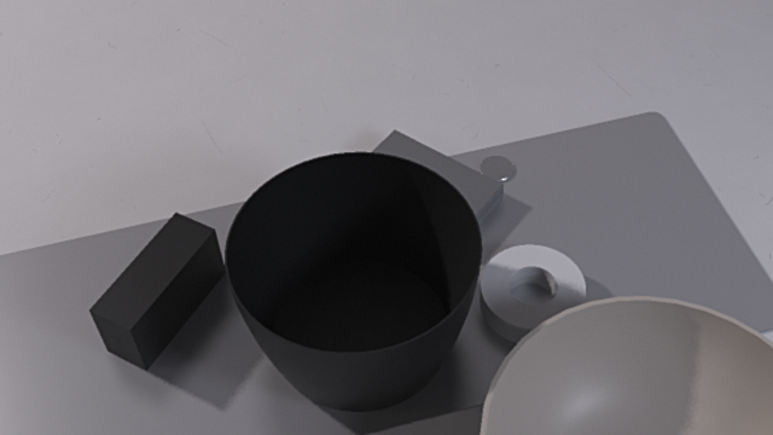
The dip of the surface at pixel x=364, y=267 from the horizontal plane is 1°.
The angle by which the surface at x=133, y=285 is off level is 0°.
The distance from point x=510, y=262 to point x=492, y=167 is 4.1 inches.
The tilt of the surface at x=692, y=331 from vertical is 21°.
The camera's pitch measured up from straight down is 40°.
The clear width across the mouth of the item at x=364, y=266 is 5.9 inches.
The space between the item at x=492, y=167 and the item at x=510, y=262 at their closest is 3.0 inches.
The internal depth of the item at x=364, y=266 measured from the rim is 3.6 inches.
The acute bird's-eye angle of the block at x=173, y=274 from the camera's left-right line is 61°.
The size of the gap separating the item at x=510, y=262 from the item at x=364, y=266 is 0.7 inches.
